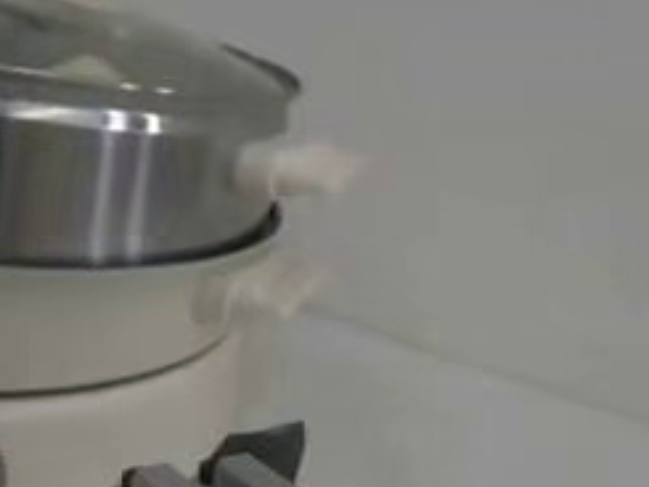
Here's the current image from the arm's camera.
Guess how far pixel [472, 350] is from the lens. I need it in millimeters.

approx. 717 millimeters

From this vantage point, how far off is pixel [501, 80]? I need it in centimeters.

approx. 67.0 centimeters

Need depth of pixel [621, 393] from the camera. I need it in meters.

approx. 0.683 meters

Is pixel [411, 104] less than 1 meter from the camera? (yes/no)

yes

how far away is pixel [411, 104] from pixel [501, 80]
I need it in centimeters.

approx. 7.7 centimeters

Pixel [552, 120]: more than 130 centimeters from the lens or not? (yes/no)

no

